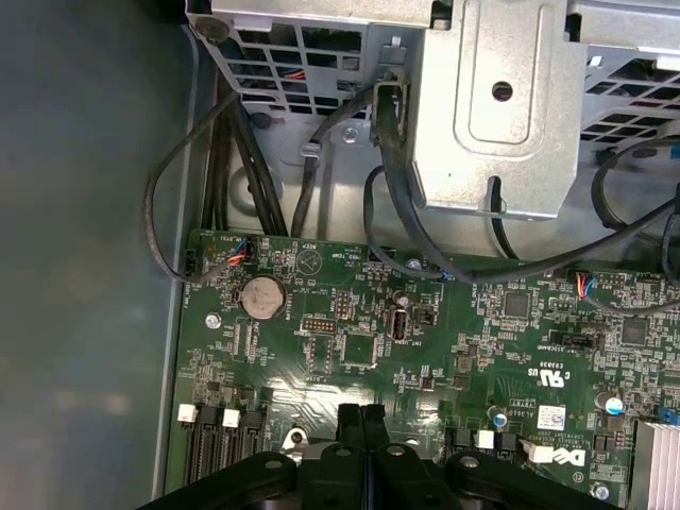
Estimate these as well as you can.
Could you check which is nearer to the camera, point column 582, row 340 or point column 436, row 112?
(a) point column 436, row 112
(b) point column 582, row 340
Answer: a
Is the distance from the camera to point column 309, row 387 smaller than the distance from the camera to point column 545, row 82?
(a) No
(b) Yes
Answer: a
Range to point column 186, row 85?
(a) 354 mm
(b) 105 mm
(c) 192 mm
Answer: c
What distance separates point column 510, row 79 from the camera?
(a) 122 mm
(b) 237 mm
(c) 63 mm
(d) 33 mm
Answer: a
Depth of point column 311, row 151 from the viewer?
(a) 470 mm
(b) 216 mm
Answer: b
what's the real distance point column 545, row 82 to point column 436, row 112
(a) 33 mm
(b) 121 mm
(c) 51 mm
(d) 79 mm
Answer: a
